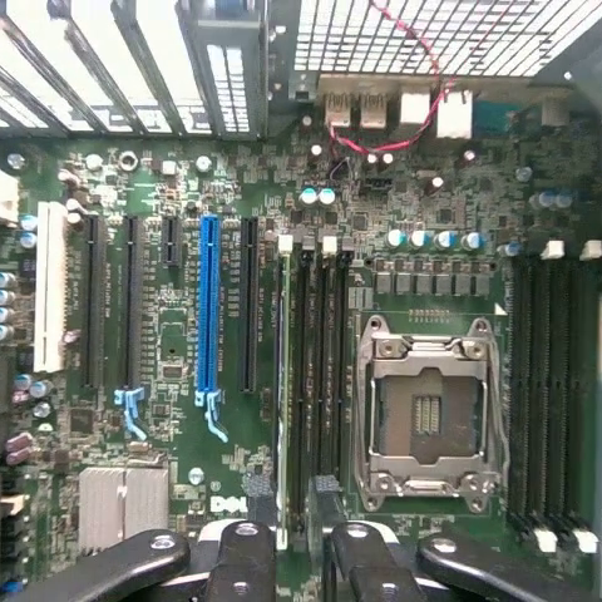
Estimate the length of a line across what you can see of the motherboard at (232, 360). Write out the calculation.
True size ≈ 30.8 cm
Edges: (17, 372), (595, 342)
Size in pixels = √((595 - 17)² + (372 - 342)²) = 579 px
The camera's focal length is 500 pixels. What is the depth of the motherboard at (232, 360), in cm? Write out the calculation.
Depth = focal length · true size / size in pixels = 500 · 30.8 / 579 = 26.6 cm
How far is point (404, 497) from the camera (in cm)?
26.2
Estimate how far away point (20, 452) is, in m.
0.25
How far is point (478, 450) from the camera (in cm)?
25.9
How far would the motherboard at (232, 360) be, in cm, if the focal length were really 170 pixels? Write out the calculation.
Depth = focal length · true size / size in pixels = 170 · 30.8 / 579 = 9.0 cm
